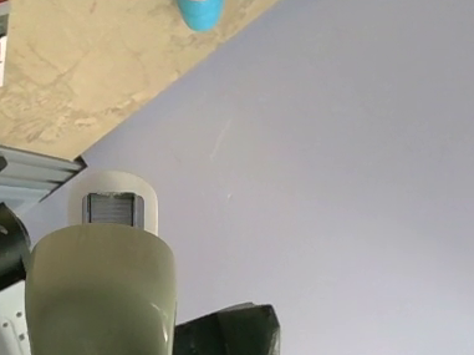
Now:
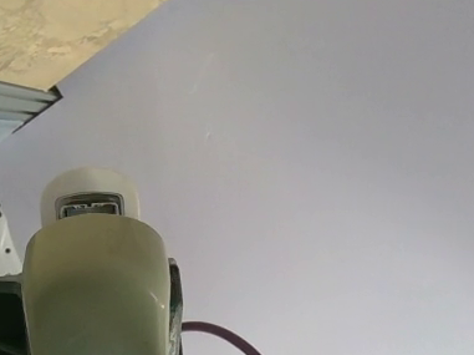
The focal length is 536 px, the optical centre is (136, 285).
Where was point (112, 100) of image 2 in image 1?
[135, 166]
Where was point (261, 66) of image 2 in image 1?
[278, 129]
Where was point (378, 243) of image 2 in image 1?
[407, 294]
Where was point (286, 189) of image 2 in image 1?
[310, 245]
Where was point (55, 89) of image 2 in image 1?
[80, 158]
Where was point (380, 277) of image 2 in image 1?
[411, 328]
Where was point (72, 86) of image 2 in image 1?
[96, 156]
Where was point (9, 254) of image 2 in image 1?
hidden
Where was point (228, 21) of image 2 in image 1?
[243, 89]
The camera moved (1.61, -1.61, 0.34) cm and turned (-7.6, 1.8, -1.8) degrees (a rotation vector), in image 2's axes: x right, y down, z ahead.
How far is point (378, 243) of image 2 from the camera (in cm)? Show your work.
Match in image 1: (407, 294)
Lens distortion: small
Without the rotation = (407, 294) rotated by (7.6, -1.8, 1.8) degrees = (388, 231)
Shift in y = 231 - 243 = -12 px
Pixels from centre = 231 - 285 = -54 px
Depth = (focal length * move down - pixels from centre * move ahead) / shift = (536 * (-1.61) - (-54) * 0.34) / (-12) = (-862.96 - (-18.36)) / (-12) = -844.6 / (-12) = 70.4 cm
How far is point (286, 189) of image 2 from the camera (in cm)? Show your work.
Match in image 1: (310, 245)
Lens distortion: small
Without the rotation = (310, 245) rotated by (7.6, -1.8, 1.8) degrees = (297, 178)
Shift in x = 297 - 286 = 11 px
Pixels from centre = 297 - 136 = 161 px
Depth = (focal length * move right - pixels from centre * move ahead) / shift = (536 * 1.61 - 161 * 0.34) / 11 = (862.96 - 54.74) / 11 = 808.22 / 11 = 73.5 cm
